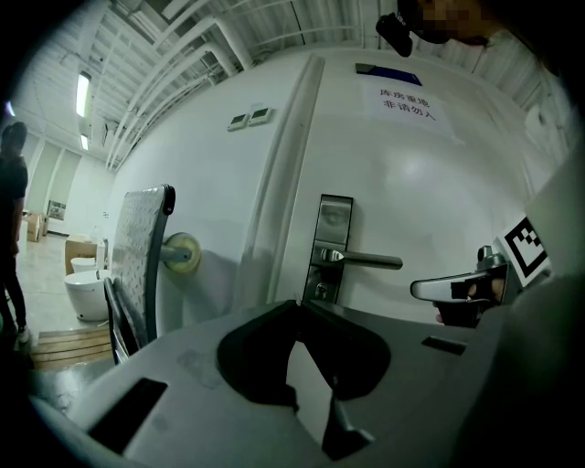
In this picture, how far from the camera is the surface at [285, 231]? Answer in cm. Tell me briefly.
The distance from the camera to the surface at [285, 231] is 31.1 cm.
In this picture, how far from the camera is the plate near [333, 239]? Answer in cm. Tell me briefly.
The distance from the camera to the plate near [333, 239] is 26.5 cm.
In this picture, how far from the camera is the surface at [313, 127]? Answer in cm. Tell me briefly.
The distance from the camera to the surface at [313, 127] is 33.1 cm.
